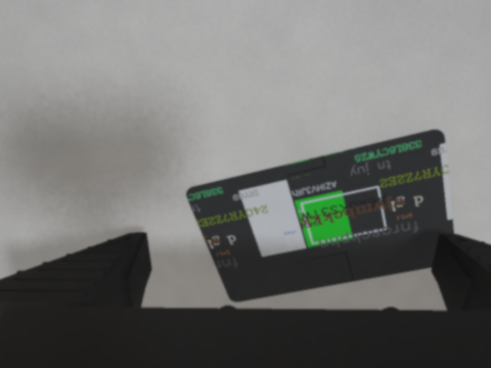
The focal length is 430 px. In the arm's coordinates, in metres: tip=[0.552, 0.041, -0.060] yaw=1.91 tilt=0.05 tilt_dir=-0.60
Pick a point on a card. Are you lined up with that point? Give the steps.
Card: pixel (328, 218)
Going straight down, the gripper lands at: (290, 236)
Error right in the image ≈ 0.012 m
Error up in the image ≈ 0.007 m
Image right, in the arm's axes = (cos(yaw), sin(yaw)) = (cos(1.91), sin(1.91)) = (-0.333, 0.943)
Image up, in the arm's axes = (-sin(yaw), cos(yaw)) = (-0.943, -0.333)
Move = error right × image right + error up × image up = 0.012 × (-0.333, 0.943) + 0.007 × (-0.943, -0.333) = (-0.011, 0.009) m
Goal = tip + move = (0.552, 0.041) + (-0.011, 0.009) = (0.541, 0.050) m
Distance to move = √((-0.011)² + 0.009²) = 0.014 m
Lined up (within 0.02 m)? 0.014 < 0.02, so yes
